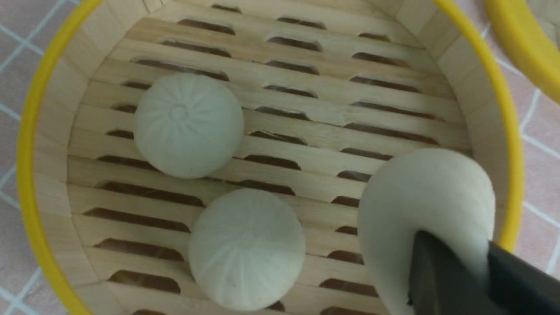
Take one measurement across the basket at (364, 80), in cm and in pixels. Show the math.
Actual size ~ 22.2 cm
Edge pixels: (18, 157), (521, 157)
Size in the image = 521 - 18 = 503 px
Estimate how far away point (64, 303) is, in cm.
15.4
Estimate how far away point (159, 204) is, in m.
0.200
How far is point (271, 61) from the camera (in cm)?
22.3
